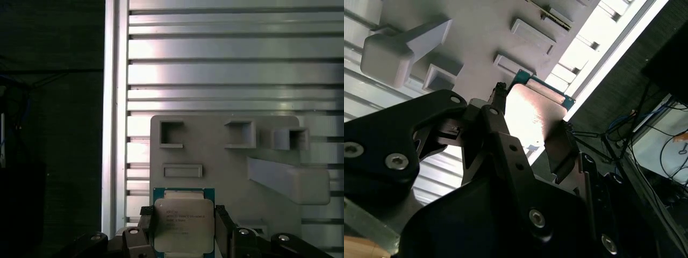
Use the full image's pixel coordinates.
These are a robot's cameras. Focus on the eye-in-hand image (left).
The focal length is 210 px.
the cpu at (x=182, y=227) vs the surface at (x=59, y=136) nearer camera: the cpu at (x=182, y=227)
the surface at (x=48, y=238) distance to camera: 1146 millimetres
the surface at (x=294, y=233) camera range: 301 millimetres
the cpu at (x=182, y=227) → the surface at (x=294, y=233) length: 239 millimetres
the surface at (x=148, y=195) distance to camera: 318 millimetres
